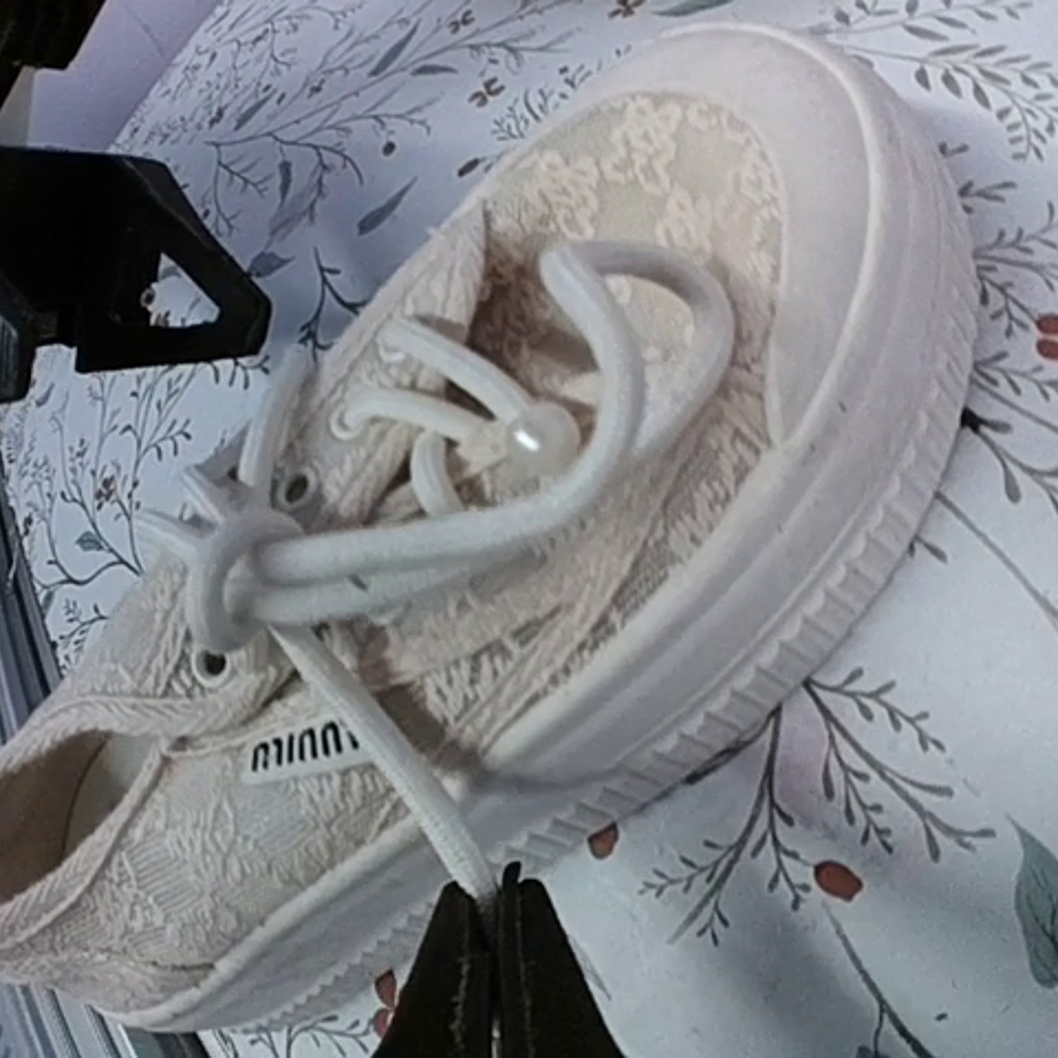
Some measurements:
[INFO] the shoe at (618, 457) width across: 0.094 m
